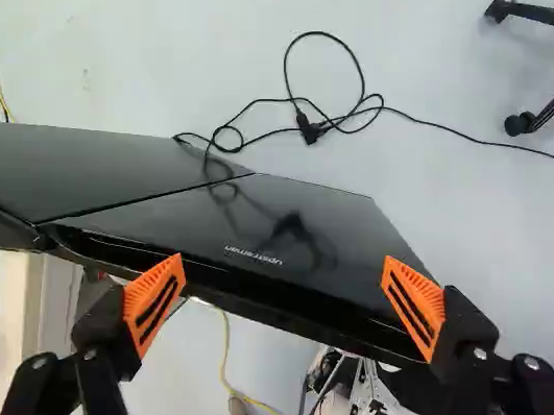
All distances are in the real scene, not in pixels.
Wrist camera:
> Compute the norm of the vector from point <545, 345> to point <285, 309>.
51.1 inches
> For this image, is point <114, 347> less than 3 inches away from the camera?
no
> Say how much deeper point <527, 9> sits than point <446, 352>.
20.9 inches
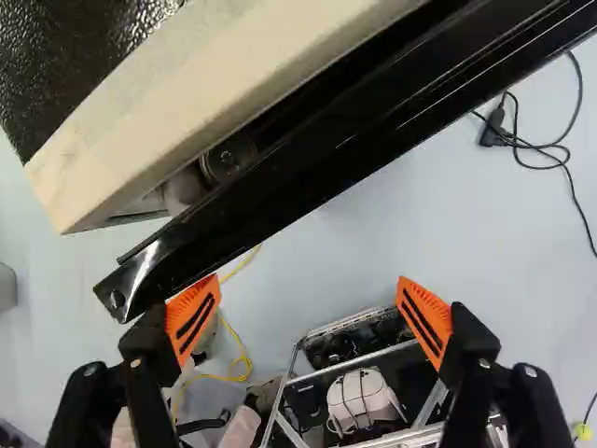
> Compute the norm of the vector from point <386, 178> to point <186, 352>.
33.7 inches
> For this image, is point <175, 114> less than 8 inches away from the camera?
yes
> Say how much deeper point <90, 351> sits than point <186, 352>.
44.3 inches
